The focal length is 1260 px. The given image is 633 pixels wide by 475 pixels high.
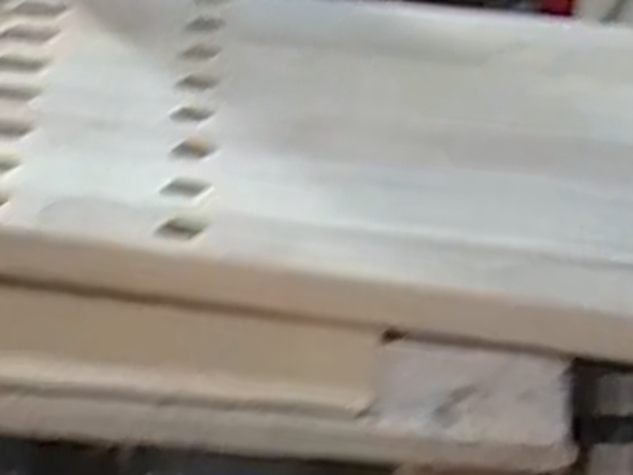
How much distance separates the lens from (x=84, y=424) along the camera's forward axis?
0.612 m

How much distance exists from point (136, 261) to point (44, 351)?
62 millimetres

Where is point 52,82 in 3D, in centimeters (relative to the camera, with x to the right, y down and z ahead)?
(-14.9, -8.8, 72.0)

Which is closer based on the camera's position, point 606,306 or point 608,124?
point 606,306

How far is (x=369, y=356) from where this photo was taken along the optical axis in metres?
0.631

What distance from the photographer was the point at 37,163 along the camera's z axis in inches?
26.46

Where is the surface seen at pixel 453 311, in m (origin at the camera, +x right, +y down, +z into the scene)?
(0.068, 0.037, 0.621)

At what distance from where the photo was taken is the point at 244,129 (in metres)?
0.698

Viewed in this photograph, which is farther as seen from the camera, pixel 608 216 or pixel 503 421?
pixel 608 216

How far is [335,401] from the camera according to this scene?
596 millimetres

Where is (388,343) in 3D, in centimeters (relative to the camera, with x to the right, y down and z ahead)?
(3.6, 5.3, 63.2)

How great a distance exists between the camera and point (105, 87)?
72.3 cm

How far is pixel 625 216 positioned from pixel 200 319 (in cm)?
22.6

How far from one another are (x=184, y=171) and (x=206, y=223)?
4.5cm

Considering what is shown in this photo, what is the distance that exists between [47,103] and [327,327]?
209mm

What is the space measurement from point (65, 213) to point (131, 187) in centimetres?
3.9

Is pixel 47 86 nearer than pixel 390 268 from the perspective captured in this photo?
No

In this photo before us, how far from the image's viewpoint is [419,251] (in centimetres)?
61.8

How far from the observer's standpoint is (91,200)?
2.096 ft

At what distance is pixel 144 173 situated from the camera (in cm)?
66.6

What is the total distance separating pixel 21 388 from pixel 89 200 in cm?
9.9

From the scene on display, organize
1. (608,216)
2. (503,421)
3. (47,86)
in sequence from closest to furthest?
(503,421)
(608,216)
(47,86)

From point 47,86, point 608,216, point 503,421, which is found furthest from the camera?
point 47,86
